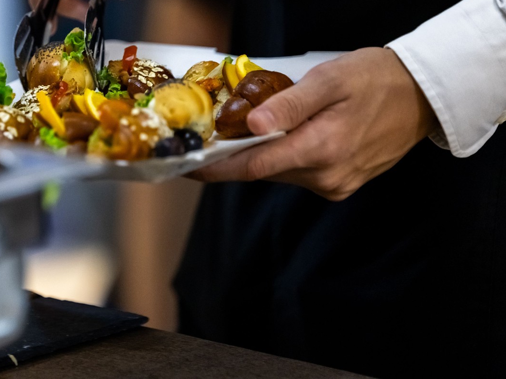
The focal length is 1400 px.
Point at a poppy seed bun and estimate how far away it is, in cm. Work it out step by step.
Location: (59, 70)
Edges: (31, 61), (94, 82)
Size in pixels = √((94 − 31)² + (82 − 61)²) = 66 px
Physical size ≈ 4.8 cm
Distance from the camera = focal length × physical size ÷ size in pixels = 1400 × 4.8 ÷ 66 = 101.8 cm
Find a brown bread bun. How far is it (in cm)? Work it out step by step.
Location: (248, 101)
Edges: (219, 132), (275, 72)
Size in pixels = √((275 − 219)² + (132 − 72)²) = 82 px
Physical size ≈ 5.6 cm
Distance from the camera = focal length × physical size ÷ size in pixels = 1400 × 5.6 ÷ 82 = 95.6 cm
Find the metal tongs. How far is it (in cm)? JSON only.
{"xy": [49, 4], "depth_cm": 112.2}
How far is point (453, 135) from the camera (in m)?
0.94
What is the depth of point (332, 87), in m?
0.90
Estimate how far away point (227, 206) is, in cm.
125.9
